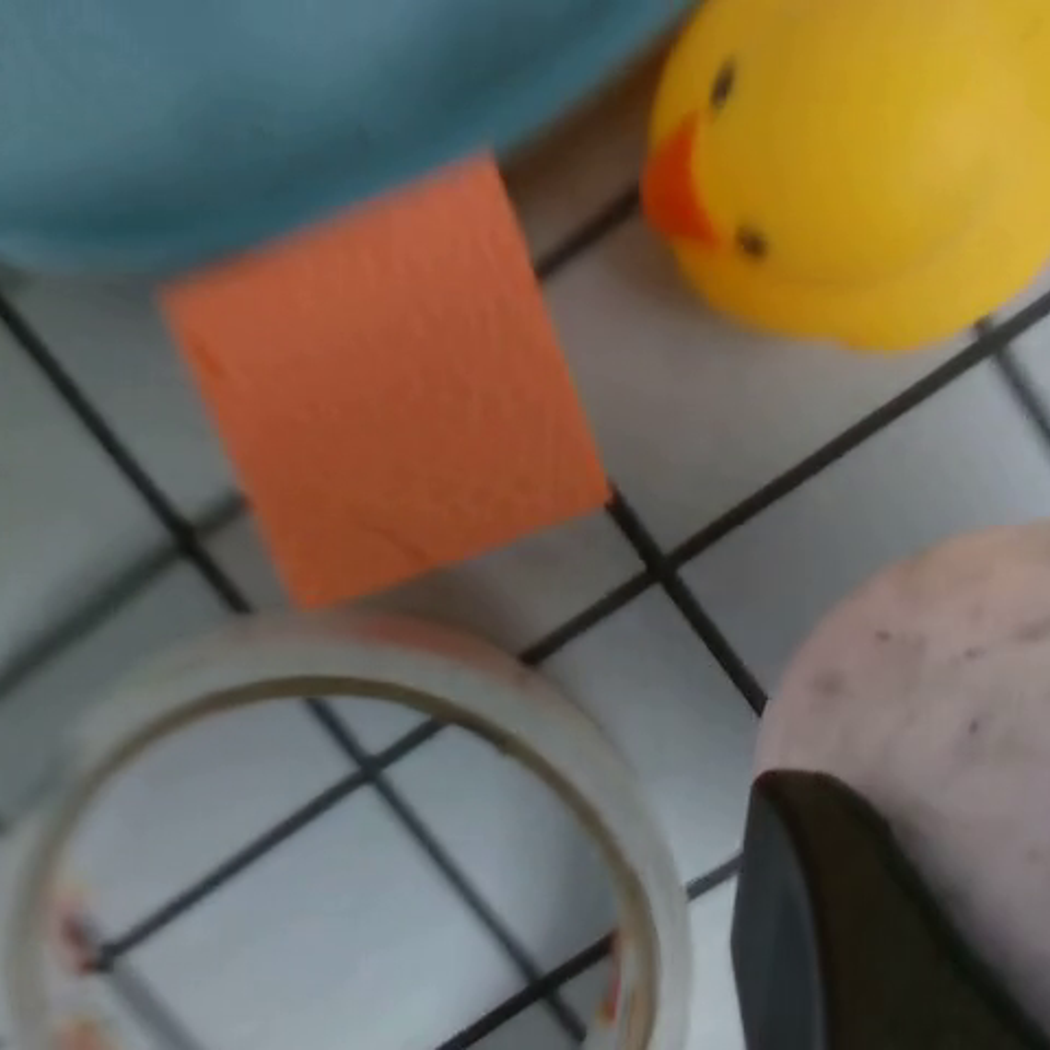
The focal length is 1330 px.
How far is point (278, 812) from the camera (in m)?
0.189
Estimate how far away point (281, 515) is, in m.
0.147
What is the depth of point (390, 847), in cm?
18.9
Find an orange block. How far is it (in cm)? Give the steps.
Pixel: (392, 383)
Edge pixels: (324, 224), (463, 558)
Size in pixels = sqrt((463 - 324)^2 + (558 - 224)^2) = 362 px
Real size ≈ 3.9 cm
Depth = focal length * real size / size in pixels = 1330 * 3.9 / 362 = 14.3 cm
